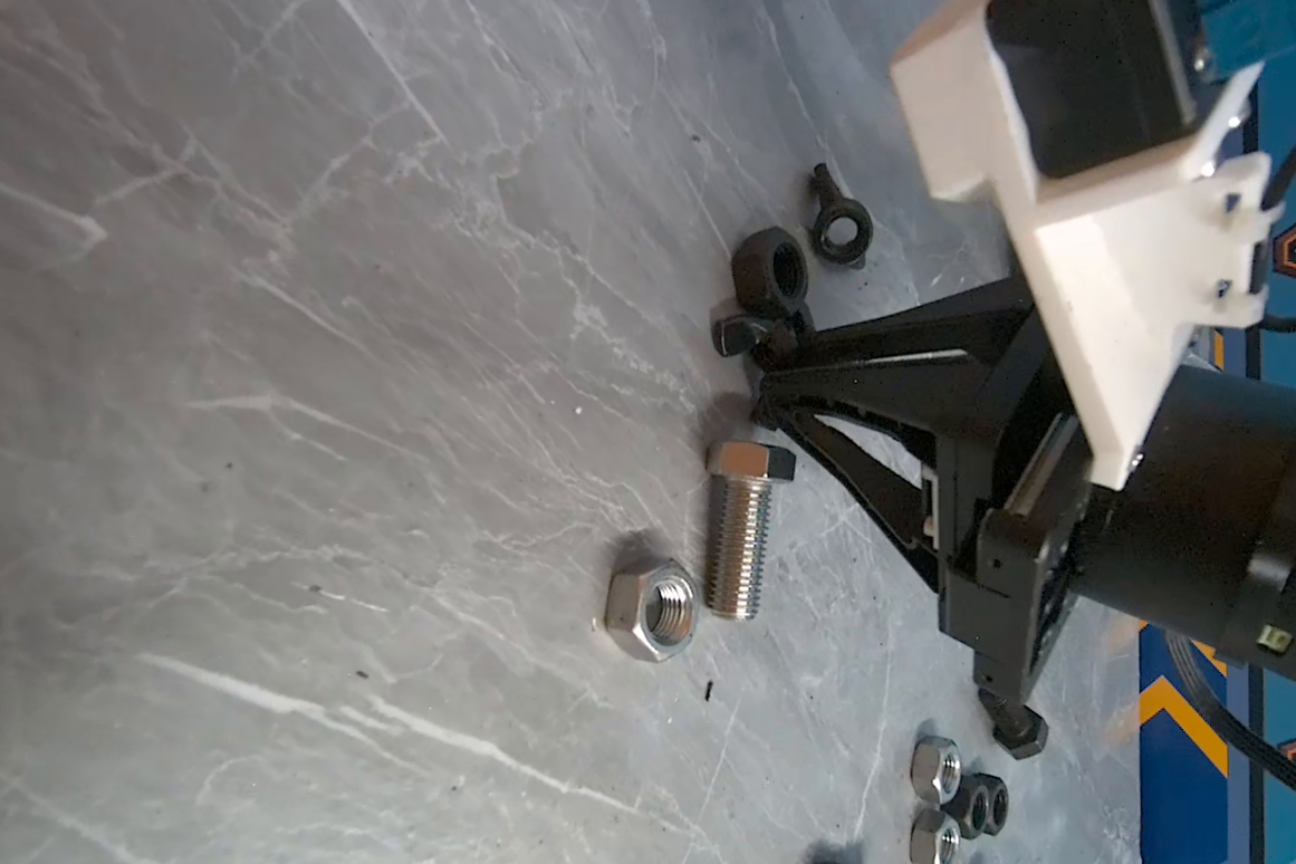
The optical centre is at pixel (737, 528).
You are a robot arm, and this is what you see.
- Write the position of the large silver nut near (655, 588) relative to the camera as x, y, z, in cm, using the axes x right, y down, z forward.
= (-1.6, 1.7, 20.1)
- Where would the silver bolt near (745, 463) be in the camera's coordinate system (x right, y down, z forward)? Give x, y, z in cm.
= (0.9, -1.6, 21.9)
